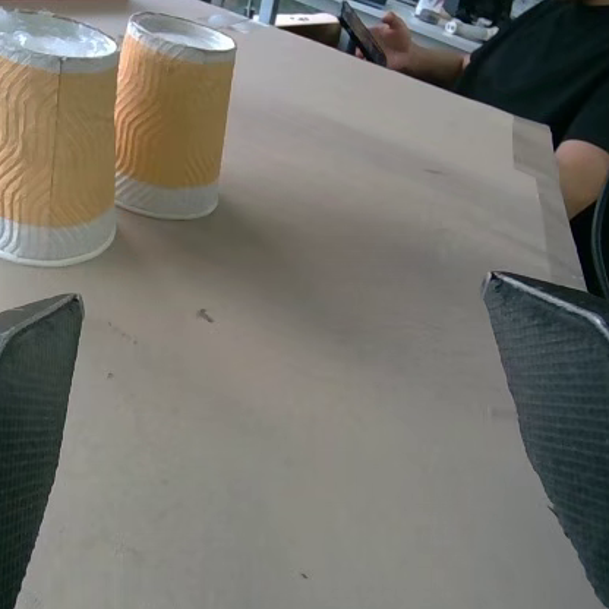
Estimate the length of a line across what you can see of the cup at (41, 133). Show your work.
Real size ≈ 10.0 cm
Edges: (33, 263), (49, 13)
Apparent size = √((49 - 33)² + (263 - 13)²) = 251 px
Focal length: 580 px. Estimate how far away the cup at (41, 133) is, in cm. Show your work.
Depth = focal length × real size / apparent size = 580 × 10.0 / 251 = 23.1 cm
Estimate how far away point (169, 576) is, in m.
0.148
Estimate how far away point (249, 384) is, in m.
0.213
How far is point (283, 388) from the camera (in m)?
0.215
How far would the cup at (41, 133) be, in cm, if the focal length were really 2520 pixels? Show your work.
Depth = focal length × real size / apparent size = 2520 × 10.0 / 251 = 100.4 cm
